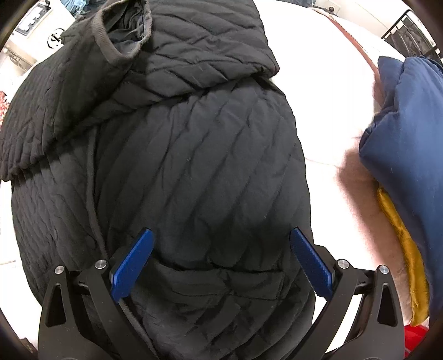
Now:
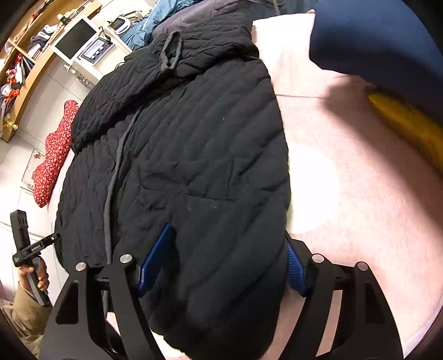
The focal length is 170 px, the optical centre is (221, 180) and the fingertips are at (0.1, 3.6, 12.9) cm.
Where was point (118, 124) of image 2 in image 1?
[65, 159]
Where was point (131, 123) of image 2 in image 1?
[90, 162]
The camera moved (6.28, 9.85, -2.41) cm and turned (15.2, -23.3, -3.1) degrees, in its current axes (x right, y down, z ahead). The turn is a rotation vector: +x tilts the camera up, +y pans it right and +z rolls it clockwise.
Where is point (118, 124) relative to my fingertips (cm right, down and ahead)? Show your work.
Match in image 1: (65, 159)
Lens distortion: large, but it has little effect on this depth
Without the rotation = (65, 159) rotated by (-15.2, 23.3, 3.1) degrees = (162, 200)
Shift in y = 200 − 124 = 76 px
Pixels from centre = 200 − 180 = 20 px
Depth = (focal length × move down − pixels from centre × move ahead) ÷ shift = (170 × 9.85 − 20 × (-2.41)) ÷ 76 = (1674.5 − (-48.2)) ÷ 76 = 1722.7 ÷ 76 = 22.7 cm
Right of the camera ≈ -16.6 cm
Down from the camera ≈ -9.0 cm
Offset = (right, down, depth) − fingertips = (-16.6, -9.0, 22.7) − (0.1, 3.6, 12.9) = (-16.7, -12.6, 9.8) cm
Would closing now pinch that exact spot? no
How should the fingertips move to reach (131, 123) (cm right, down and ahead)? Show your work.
Match in image 1: (90, 162)
Lens distortion: large, but it has little effect on this depth
Without the rotation = (90, 162) rotated by (-15.2, 23.3, 3.1) degrees = (177, 203)
Shift in y = 203 − 123 = 80 px
Pixels from centre = 203 − 180 = 23 px
Depth = (focal length × move down − pixels from centre × move ahead) ÷ shift = (170 × 9.85 − 23 × (-2.41)) ÷ 80 = (1674.5 − (-55.43)) ÷ 80 = 1729.93 ÷ 80 = 21.6 cm
Right of the camera ≈ -13.3 cm
Down from the camera ≈ -8.4 cm
Offset = (right, down, depth) − fingertips = (-13.3, -8.4, 21.6) − (0.1, 3.6, 12.9) = (-13.4, -12.0, 8.7) cm
Would closing now pinch that exact spot? no
